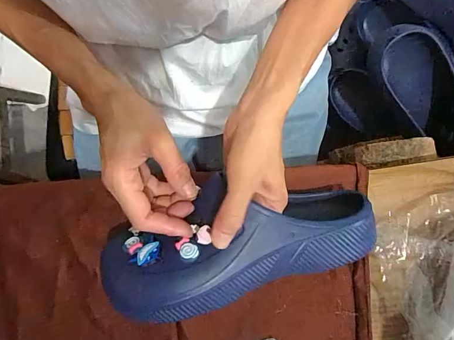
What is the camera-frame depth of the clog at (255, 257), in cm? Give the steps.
Opposite edges: (103, 288), (367, 197)
True size across the view ≈ 25.7 cm
Size in pixels = √((367 - 103)² + (288 - 197)²) = 279 px
Focal length ≈ 340 px
Distance = focal length · true size / size in pixels = 340 · 25.7 / 279 = 31.3 cm
